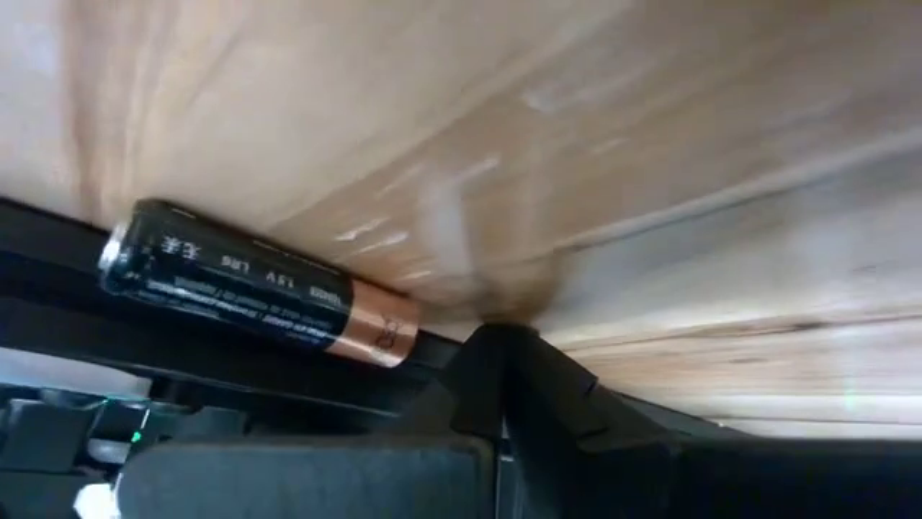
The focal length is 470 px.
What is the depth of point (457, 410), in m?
0.065
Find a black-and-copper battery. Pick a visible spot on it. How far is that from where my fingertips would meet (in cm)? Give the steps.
Where the fingertips would meet: pixel (507, 345), depth ≈ 11.0 cm
Black-and-copper battery: pixel (260, 281), depth ≈ 8.0 cm
Ahead = object depth - fingertip depth = 8.0 - 11.0 = -3.0 cm
Right of the fingertips ≈ -4.5 cm
Down from the fingertips ≈ -1.6 cm
Total distance = sqrt(ahead^2 + right^2 + down^2) = sqrt((-3.0)^2 + (-4.5)^2 + (-1.6)^2) = 5.6 cm
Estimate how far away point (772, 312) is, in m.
0.080
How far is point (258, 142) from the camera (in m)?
0.057
